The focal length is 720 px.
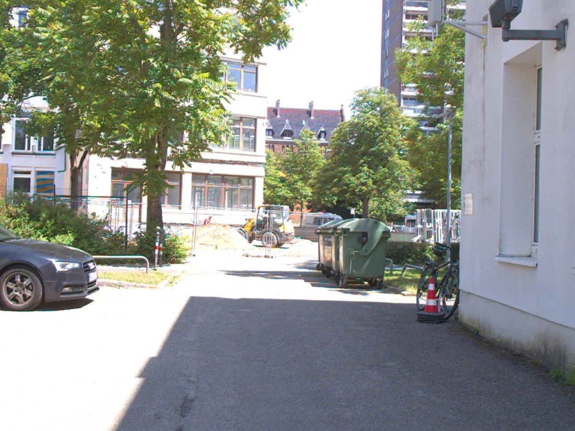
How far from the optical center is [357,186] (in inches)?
2407

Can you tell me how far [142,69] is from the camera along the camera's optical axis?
70.5 feet

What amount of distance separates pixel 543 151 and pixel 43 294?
6929 millimetres

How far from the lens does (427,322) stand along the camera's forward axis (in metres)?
10.4

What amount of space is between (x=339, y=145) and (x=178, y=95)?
45.8m

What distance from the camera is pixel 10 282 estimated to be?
10412mm

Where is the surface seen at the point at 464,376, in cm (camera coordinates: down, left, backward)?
(146, -169, -700)

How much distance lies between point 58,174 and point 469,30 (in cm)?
4658

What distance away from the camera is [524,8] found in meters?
7.06

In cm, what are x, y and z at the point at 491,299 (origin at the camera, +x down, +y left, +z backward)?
(101, -258, -927)

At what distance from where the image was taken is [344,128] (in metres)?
61.3

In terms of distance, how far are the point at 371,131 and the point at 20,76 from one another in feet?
150

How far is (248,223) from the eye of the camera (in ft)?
146

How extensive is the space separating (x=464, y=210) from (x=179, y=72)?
10701mm

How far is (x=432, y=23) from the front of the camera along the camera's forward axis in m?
9.61

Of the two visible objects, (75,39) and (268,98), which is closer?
(75,39)

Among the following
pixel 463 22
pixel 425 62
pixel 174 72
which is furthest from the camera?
pixel 425 62

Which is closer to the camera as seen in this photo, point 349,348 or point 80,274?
point 349,348

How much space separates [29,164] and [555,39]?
163 feet

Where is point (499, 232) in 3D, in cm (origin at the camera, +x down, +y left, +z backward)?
(20, -260, -902)

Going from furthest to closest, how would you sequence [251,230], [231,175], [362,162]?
[362,162] > [231,175] > [251,230]

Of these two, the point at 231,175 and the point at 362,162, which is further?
the point at 362,162

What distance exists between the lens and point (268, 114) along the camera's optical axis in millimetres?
54036
